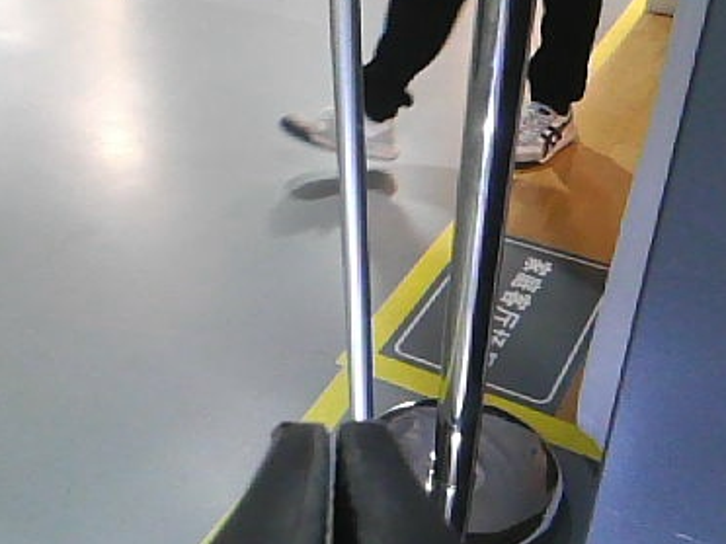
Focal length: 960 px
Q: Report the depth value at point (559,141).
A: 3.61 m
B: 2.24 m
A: B
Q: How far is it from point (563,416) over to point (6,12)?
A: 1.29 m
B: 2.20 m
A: B
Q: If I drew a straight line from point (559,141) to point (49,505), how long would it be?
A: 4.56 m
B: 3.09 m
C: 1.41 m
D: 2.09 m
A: C
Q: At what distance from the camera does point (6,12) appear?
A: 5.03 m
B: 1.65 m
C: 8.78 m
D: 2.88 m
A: D
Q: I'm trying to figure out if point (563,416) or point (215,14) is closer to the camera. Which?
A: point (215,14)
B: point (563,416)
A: B
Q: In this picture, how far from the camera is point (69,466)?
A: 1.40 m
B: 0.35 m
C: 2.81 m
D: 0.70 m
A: A
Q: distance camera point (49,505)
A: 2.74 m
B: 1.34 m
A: B
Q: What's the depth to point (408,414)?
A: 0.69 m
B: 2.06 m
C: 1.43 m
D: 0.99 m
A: C
